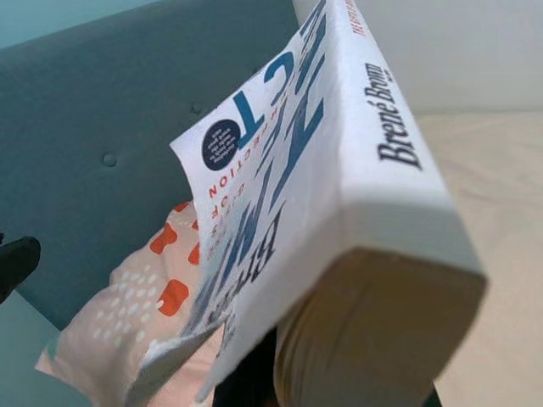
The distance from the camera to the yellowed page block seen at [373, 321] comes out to 5.4 centimeters.
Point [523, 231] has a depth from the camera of 50.3 centimeters.
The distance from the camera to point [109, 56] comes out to 59.5 centimeters.
